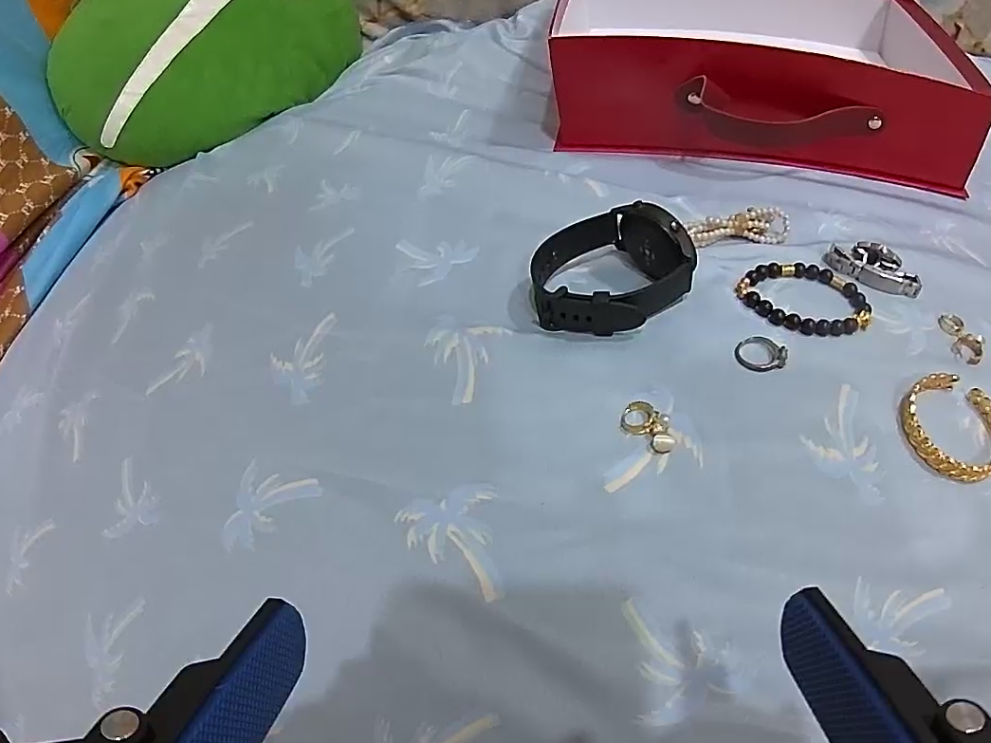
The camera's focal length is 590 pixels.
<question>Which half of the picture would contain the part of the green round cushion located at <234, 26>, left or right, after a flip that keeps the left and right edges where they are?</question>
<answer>left</answer>
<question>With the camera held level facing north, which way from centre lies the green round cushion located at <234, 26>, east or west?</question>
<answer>west</answer>
